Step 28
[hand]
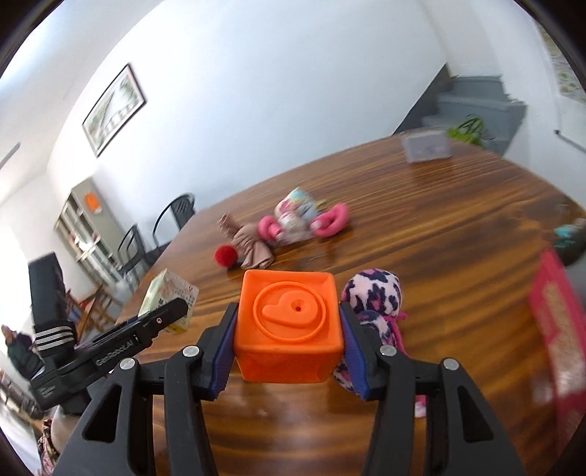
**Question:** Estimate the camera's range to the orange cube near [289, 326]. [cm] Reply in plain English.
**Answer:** The distance from the camera to the orange cube near [289, 326] is 10.1 cm.

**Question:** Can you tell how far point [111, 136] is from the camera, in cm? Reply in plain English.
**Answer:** The estimated depth of point [111, 136] from the camera is 179.0 cm.

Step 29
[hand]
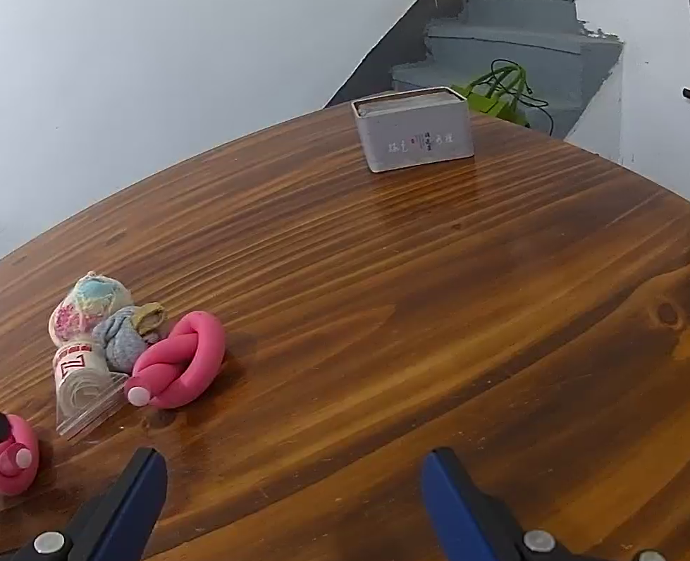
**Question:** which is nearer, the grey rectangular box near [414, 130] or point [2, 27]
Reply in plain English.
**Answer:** In the depth comparison of the grey rectangular box near [414, 130] and point [2, 27], the closer one is the grey rectangular box near [414, 130].

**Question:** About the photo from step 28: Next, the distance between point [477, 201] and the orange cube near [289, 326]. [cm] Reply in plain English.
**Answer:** distance from point [477, 201] to the orange cube near [289, 326] is roughly 32.1 cm

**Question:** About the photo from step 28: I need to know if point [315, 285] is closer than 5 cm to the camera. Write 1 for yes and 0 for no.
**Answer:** 0

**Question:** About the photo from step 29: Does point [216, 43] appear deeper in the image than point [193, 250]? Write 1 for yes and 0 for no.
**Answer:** 1

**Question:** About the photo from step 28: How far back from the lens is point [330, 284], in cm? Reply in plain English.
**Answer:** The distance between the lens and point [330, 284] is 12.2 cm.

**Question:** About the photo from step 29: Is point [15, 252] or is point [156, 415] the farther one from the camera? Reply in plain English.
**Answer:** Out of point [15, 252] and point [156, 415], the one further from the camera is point [15, 252].

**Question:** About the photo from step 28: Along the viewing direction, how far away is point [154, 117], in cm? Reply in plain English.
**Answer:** The depth of point [154, 117] is 168.4 cm.

